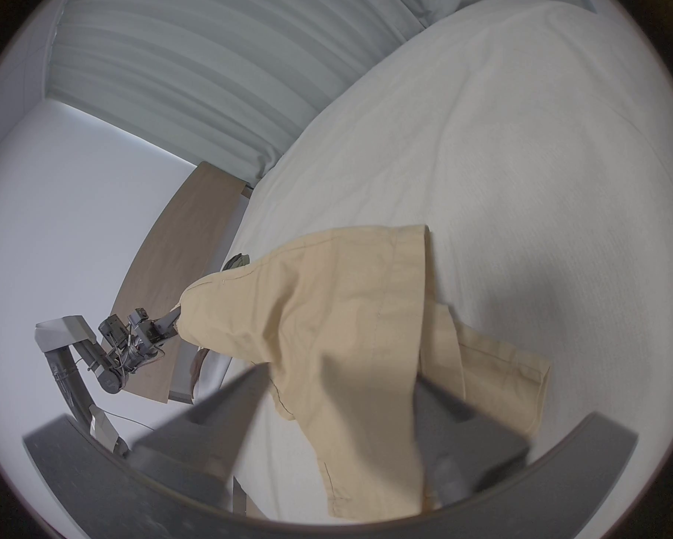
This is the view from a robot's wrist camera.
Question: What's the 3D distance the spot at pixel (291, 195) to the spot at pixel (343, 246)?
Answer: 42.1cm

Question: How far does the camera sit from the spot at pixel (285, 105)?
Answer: 85.5cm

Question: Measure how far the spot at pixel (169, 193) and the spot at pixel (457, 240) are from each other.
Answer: 154.1cm

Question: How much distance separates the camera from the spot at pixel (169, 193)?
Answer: 96.4cm

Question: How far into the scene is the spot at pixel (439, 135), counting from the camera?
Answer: 18.1cm

